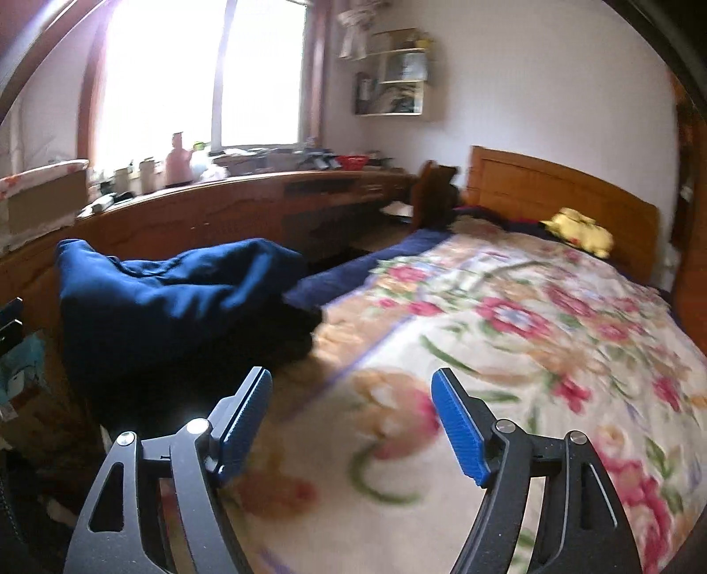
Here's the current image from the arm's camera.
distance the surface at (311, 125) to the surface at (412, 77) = 818 mm
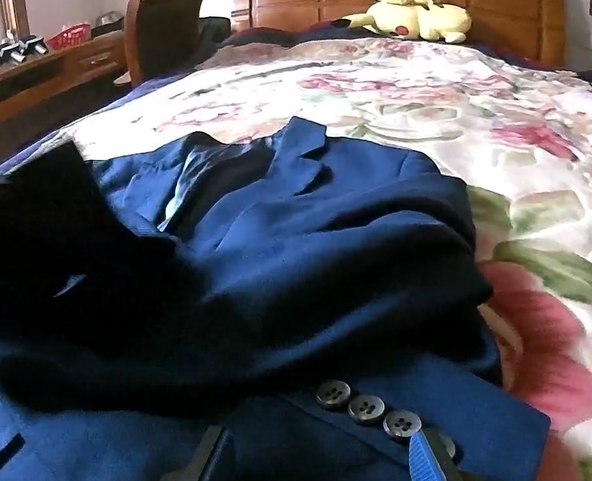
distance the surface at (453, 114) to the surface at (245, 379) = 523 mm
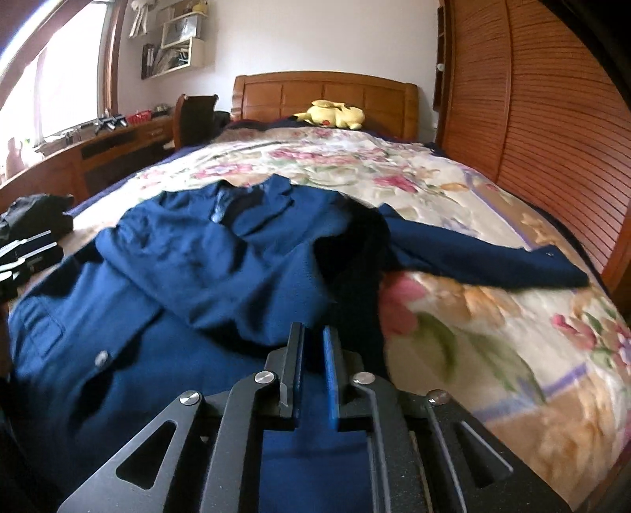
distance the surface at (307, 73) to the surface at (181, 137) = 954 mm
